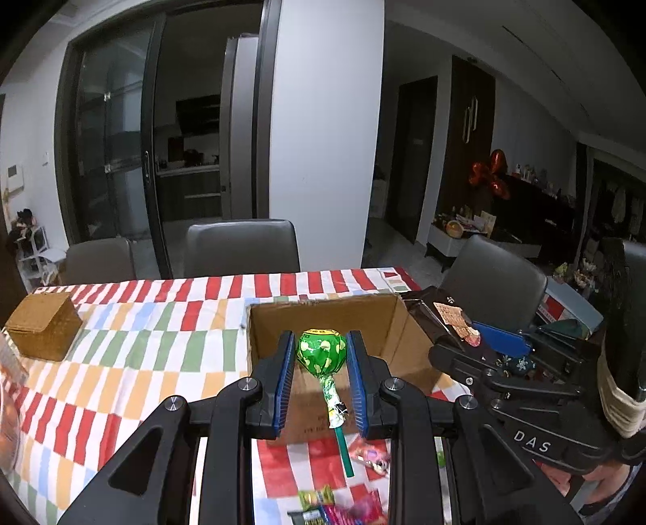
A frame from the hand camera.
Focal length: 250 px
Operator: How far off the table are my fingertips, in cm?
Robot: 26.1 centimeters
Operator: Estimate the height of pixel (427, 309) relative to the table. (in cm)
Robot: 26.6 centimeters
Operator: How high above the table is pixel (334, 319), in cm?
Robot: 11.4 centimeters
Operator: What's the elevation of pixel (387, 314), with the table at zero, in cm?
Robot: 11.1 centimeters
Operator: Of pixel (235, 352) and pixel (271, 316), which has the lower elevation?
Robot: Pixel (235, 352)
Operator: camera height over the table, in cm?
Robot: 35.8 centimeters
